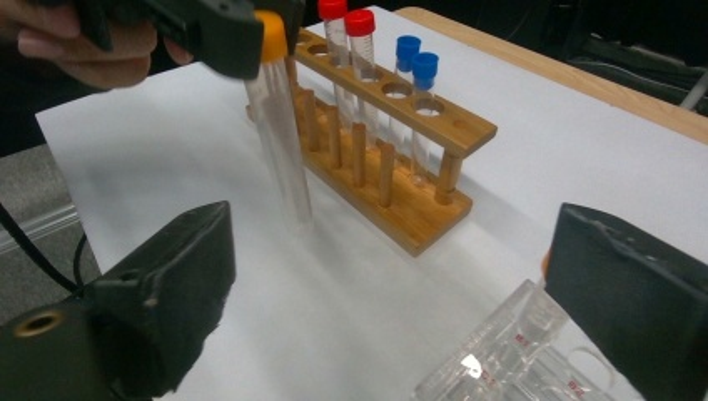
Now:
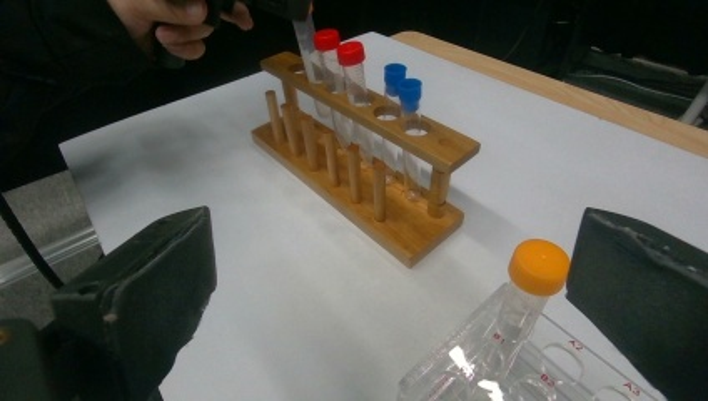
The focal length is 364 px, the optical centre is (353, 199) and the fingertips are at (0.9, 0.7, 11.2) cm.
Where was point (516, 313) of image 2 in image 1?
[541, 313]
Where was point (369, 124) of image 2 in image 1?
[377, 102]
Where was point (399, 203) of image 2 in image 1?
[405, 188]
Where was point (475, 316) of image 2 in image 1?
[496, 315]
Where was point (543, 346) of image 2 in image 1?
[569, 350]
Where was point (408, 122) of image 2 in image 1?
[419, 101]
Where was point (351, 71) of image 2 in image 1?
[359, 42]
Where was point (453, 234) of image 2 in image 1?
[460, 222]
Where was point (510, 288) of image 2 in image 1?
[536, 286]
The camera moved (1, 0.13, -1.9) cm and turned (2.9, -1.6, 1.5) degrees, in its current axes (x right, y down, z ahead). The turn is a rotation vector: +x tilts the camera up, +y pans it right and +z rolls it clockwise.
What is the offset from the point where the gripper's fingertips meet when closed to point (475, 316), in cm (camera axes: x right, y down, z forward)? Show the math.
In image 1: (496, 315)
Lens distortion: small
Without the rotation = (496, 315) rotated by (-2.9, 1.6, -1.5) degrees = (514, 333)
Shift in x = 514 - 475 = 39 px
Pixels from centre = 514 - 353 = 161 px
Depth = (focal length · move right - pixels from centre · move ahead) / shift = (364 · 1 - 161 · (-1.9)) / 39 = (364 - (-305.9)) / 39 = 669.9 / 39 = 17.2 cm
Right of the camera = (x - centre x) · depth / focal length = (475 - 353) · 17.2 / 364 = 5.8 cm
Down from the camera = (y - centre y) · depth / focal length = (316 - 199) · 17.2 / 364 = 5.5 cm
Offset = (right, down, depth) - fingertips = (5.8, 5.5, 17.2) - (0.9, 0.7, 11.2) = (4.9, 4.8, 6.0) cm
Between the fingers? no
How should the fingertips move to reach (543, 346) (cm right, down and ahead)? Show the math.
In image 1: (569, 350)
Lens distortion: small
Without the rotation = (569, 350) rotated by (-2.9, 1.6, -1.5) degrees = (592, 369)
Shift in x = 592 - 543 = 49 px
Pixels from centre = 592 - 353 = 239 px
Depth = (focal length · move right - pixels from centre · move ahead) / shift = (364 · 1 - 239 · (-1.9)) / 49 = (364 - (-454.1)) / 49 = 818.1 / 49 = 16.7 cm
Right of the camera = (x - centre x) · depth / focal length = (543 - 353) · 16.7 / 364 = 8.7 cm
Down from the camera = (y - centre y) · depth / focal length = (346 - 199) · 16.7 / 364 = 6.7 cm
Offset = (right, down, depth) - fingertips = (8.7, 6.7, 16.7) - (0.9, 0.7, 11.2) = (7.8, 6.0, 5.5) cm
Between the fingers? no
